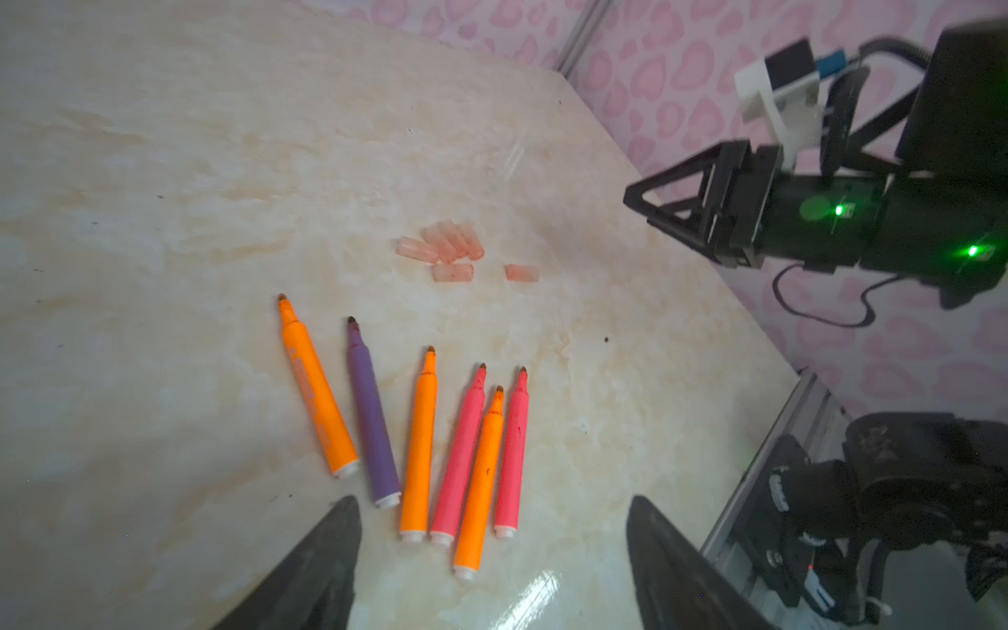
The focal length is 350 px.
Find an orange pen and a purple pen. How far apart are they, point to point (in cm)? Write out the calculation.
Orange pen: at (341, 453), depth: about 20.7 cm
Purple pen: at (386, 491), depth: about 20.9 cm
Offset across the image: about 3.4 cm
Depth offset = 20.9 - 20.7 = 0.2 cm
Distance = sqrt(offset across the image^2 + depth offset^2) = sqrt(3.4^2 + 0.2^2) = 3.4 cm
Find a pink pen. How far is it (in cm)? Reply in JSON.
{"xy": [460, 462], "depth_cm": 23.8}
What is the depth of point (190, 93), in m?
0.301
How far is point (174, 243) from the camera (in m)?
0.235
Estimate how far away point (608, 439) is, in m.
0.321
